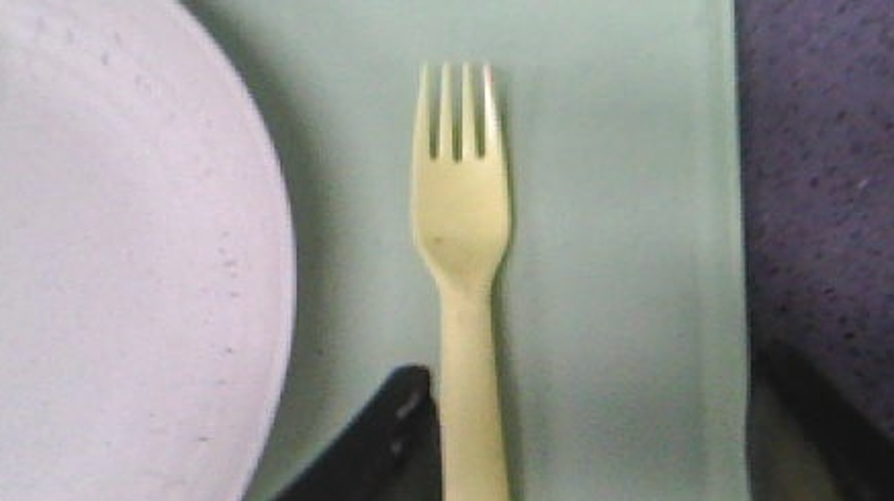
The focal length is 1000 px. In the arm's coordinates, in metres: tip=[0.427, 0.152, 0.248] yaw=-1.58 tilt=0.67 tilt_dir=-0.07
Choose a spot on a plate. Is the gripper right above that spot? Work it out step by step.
Plate: at (115, 270)
Where the gripper would land: (583, 457)
Gap right in the image: about -0.112 m
Gap up in the image: about 0.046 m
Image right, in the arm's axes = (cos(yaw), sin(yaw)) = (cos(-1.58), sin(-1.58)) = (-0.009, -1.000)
Image up, in the arm's axes = (-sin(yaw), cos(yaw)) = (1.000, -0.009)
Move = gap right * image right + gap up * image up = -0.112 * (-0.009, -1.000) + 0.046 * (1.000, -0.009) = (0.047, 0.112) m
Goal = tip + move = (0.427, 0.152) + (0.047, 0.112) = (0.474, 0.264) m
Distance to move = sqrt(0.047^2 + 0.112^2) = 0.121 m
Lined up (within 0.02 m)? 0.121 >= 0.02, so no
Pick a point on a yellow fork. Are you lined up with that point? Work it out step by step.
Yellow fork: at (461, 178)
Where the gripper would land: (583, 457)
Gap right in the image: about -0.030 m
Gap up in the image: about 0.069 m
Image right, in the arm's axes = (cos(yaw), sin(yaw)) = (cos(-1.58), sin(-1.58)) = (-0.009, -1.000)
Image up, in the arm's axes = (-sin(yaw), cos(yaw)) = (1.000, -0.009)
Move = gap right * image right + gap up * image up = -0.030 * (-0.009, -1.000) + 0.069 * (1.000, -0.009) = (0.069, 0.029) m
Goal = tip + move = (0.427, 0.152) + (0.069, 0.029) = (0.496, 0.181) m
Distance to move = sqrt(0.069^2 + 0.029^2) = 0.075 m
Lined up (within 0.02 m)? 0.075 >= 0.02, so no
